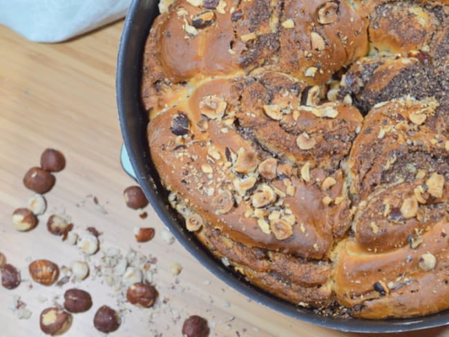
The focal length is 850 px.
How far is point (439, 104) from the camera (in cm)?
37.1
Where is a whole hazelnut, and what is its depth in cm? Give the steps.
Location: (39, 180)
Edge pixels: (24, 176), (54, 184)
Span in the image = √((54 − 24)² + (184 − 176)²) = 31 px
Physical span ≈ 1.7 cm
Distance from the camera = focal length × physical span ÷ span in the image = 850 × 1.7 ÷ 31 = 46.6 cm
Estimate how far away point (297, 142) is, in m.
0.370
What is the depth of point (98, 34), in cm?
48.5
